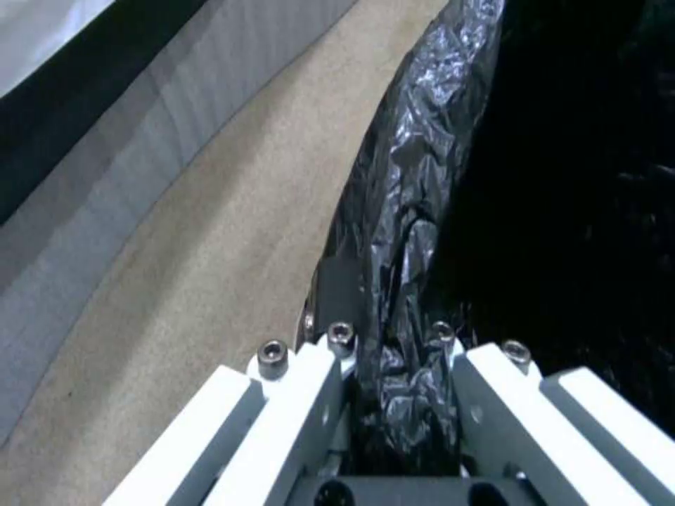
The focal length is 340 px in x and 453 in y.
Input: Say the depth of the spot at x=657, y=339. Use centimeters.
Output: The depth is 19.9 centimeters.
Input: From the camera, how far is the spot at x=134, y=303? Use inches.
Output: The camera is 18.9 inches from the spot at x=134, y=303.
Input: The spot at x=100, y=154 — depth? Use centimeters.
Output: 42.9 centimeters, roughly.
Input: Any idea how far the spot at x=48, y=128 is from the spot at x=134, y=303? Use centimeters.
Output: I'd say 22.0 centimeters.
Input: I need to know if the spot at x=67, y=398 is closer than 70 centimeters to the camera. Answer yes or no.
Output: Yes.
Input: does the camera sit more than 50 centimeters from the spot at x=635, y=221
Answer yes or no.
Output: No.
